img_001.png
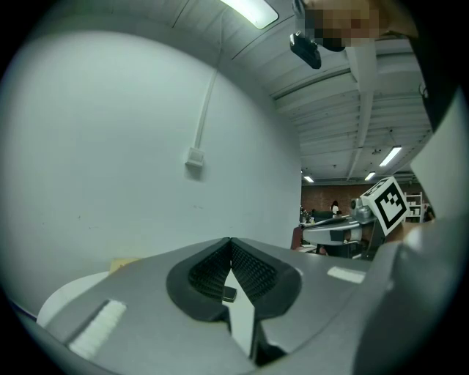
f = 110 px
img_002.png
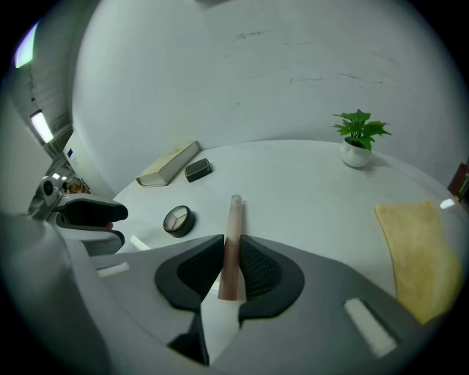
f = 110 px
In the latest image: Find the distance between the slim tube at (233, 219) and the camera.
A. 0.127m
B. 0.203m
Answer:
A.
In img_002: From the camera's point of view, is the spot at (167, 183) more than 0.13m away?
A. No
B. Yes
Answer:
B.
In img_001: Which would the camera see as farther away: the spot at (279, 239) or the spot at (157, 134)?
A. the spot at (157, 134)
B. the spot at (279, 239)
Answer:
B.
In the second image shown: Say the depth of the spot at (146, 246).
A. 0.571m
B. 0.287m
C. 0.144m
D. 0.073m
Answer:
C.
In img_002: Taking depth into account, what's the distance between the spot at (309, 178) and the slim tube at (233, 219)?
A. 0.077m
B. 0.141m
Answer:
B.
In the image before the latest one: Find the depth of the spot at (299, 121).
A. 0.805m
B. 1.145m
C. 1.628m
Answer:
C.
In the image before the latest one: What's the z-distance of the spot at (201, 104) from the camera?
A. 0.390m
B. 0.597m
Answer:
B.
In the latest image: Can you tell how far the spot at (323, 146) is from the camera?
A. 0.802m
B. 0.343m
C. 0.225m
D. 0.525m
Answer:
C.
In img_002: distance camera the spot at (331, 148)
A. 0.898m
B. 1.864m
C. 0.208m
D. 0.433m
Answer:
C.
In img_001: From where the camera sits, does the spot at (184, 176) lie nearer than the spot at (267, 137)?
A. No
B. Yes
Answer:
B.
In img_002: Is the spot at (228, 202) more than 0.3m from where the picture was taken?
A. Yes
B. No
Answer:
B.
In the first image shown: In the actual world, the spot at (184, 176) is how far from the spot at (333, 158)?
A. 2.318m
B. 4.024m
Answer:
B.
